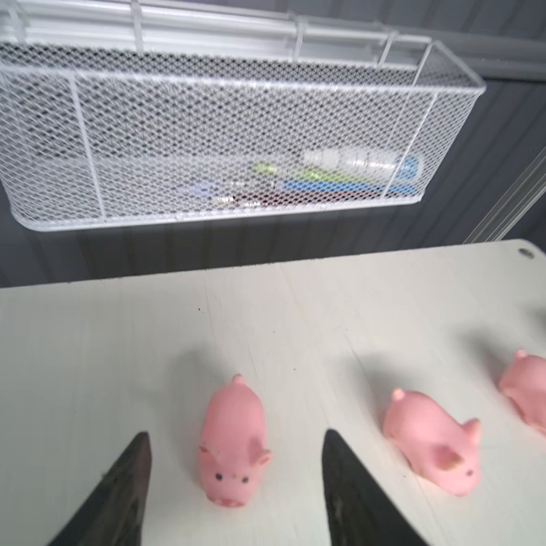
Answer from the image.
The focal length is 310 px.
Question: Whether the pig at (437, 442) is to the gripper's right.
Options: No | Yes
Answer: Yes

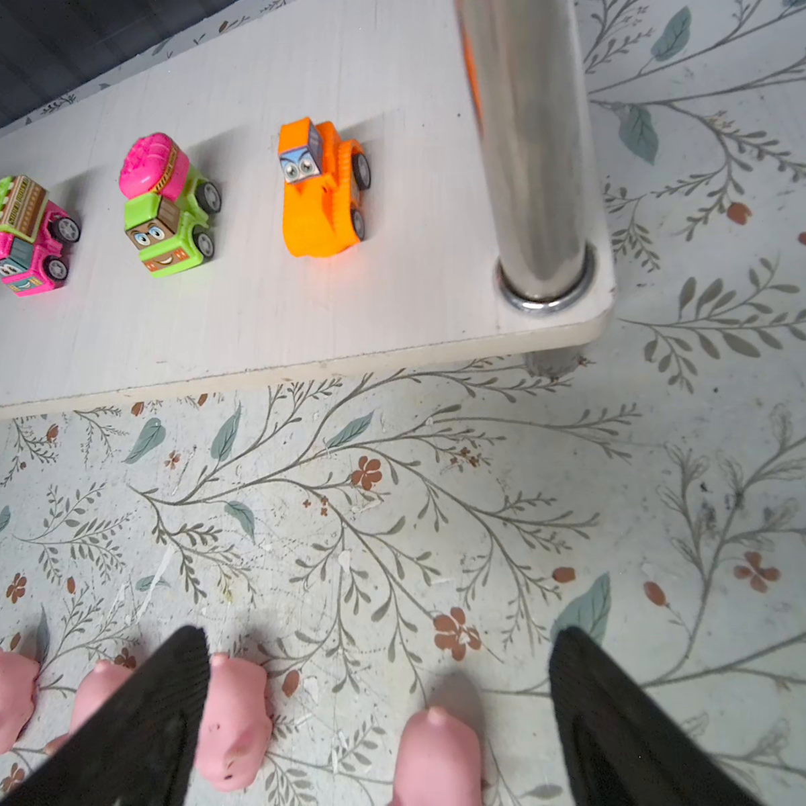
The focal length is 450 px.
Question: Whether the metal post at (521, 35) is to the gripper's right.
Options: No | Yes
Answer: Yes

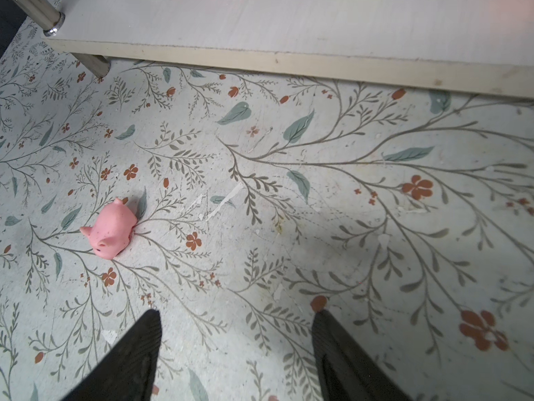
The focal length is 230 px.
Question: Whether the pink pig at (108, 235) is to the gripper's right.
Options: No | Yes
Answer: No

